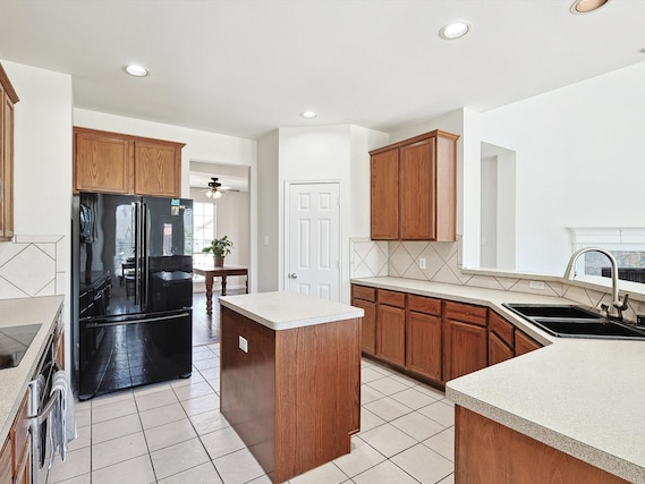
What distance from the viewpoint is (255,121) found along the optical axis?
391 centimetres

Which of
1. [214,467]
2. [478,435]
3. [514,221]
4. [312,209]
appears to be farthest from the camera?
[514,221]

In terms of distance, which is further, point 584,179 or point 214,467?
point 584,179

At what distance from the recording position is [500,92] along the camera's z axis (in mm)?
3108

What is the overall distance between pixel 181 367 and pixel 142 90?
250 cm

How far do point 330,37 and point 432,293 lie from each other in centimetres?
212

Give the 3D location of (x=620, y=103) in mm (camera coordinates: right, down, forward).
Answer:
(4126, -1914, 4865)

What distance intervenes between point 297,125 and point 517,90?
221 centimetres

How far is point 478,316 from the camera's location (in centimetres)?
268

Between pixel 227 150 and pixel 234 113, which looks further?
pixel 227 150

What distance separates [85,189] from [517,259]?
5192 mm

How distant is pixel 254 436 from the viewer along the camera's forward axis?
2.13 meters

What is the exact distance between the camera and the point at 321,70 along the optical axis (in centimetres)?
275

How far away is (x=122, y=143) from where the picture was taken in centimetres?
335

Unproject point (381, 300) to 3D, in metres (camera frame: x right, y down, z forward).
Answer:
(0.60, 0.60, 3.59)

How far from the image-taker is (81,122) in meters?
3.56

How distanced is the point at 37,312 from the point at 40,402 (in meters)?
1.02

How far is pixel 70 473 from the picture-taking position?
197 centimetres

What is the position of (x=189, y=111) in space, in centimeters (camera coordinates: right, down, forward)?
(-135, -133, 361)

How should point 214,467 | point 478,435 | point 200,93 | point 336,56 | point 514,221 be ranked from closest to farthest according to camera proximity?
point 478,435
point 214,467
point 336,56
point 200,93
point 514,221

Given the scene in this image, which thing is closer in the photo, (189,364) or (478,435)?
(478,435)

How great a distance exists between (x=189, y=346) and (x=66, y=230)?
1406mm

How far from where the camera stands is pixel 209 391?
3053 millimetres
